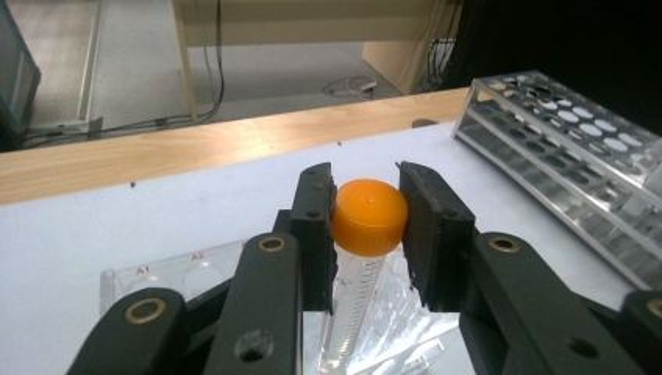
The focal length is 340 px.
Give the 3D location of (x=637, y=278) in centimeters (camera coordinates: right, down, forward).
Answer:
(24.0, 7.1, 26.3)

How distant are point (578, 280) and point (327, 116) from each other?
0.314 m

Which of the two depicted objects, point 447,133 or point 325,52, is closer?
point 447,133

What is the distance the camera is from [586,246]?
0.299 meters

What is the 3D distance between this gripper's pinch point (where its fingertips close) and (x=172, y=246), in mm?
189

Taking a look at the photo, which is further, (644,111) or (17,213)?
(644,111)

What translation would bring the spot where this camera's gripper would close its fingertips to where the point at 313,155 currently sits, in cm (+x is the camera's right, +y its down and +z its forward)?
(-2.8, -3.5, 23.3)

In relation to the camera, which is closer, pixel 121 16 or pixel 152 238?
pixel 152 238

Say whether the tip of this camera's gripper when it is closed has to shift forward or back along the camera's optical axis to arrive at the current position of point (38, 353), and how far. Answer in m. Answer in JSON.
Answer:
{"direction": "forward", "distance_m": 0.075}

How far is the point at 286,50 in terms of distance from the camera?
87.96 inches

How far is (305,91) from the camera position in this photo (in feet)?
6.065

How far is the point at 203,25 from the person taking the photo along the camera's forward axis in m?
1.259

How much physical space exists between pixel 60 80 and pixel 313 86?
49.31 inches

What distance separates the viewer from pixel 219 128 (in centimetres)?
39.2

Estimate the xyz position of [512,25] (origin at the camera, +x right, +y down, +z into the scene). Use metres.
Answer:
(0.652, -0.579, 1.204)

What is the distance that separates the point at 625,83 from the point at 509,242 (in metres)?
1.173

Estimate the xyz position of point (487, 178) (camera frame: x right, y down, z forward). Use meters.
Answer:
(0.164, -0.009, 0.353)

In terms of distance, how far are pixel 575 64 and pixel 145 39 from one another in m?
2.268

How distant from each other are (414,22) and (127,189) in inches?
64.59

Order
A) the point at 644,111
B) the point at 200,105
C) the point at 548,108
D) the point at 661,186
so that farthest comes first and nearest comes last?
1. the point at 200,105
2. the point at 644,111
3. the point at 548,108
4. the point at 661,186

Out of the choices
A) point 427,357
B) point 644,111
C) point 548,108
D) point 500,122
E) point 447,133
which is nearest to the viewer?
point 427,357

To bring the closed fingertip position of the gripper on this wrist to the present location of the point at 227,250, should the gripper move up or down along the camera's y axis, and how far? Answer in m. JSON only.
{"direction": "down", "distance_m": 0.029}

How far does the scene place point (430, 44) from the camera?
5.532ft

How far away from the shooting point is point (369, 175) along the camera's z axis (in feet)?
1.090

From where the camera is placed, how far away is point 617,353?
45 millimetres

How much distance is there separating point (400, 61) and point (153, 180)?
1.836 metres

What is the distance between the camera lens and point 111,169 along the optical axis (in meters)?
0.324
